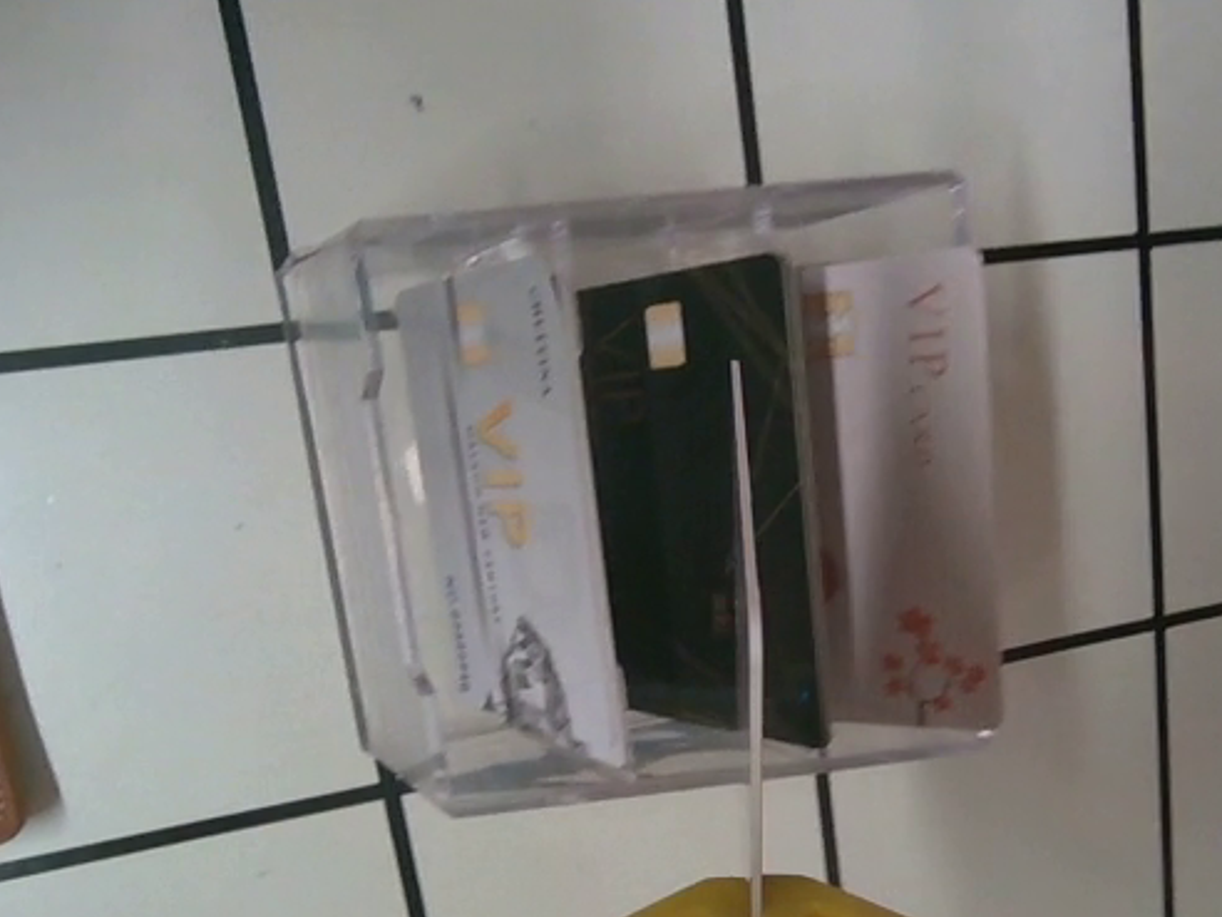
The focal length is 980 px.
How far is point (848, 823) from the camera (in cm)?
24.9
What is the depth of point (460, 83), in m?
0.197
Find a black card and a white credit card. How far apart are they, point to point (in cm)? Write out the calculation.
Black card: at (661, 336), depth: about 17.6 cm
White credit card: at (517, 535), depth: about 18.1 cm
Gap across the image: about 4.4 cm
Depth gap = 18.1 - 17.6 = 0.5 cm
Straight-line distance = sqrt(gap across the image^2 + depth gap^2) = sqrt(4.4^2 + 0.5^2) = 4.4 cm
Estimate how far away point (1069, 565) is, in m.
0.254
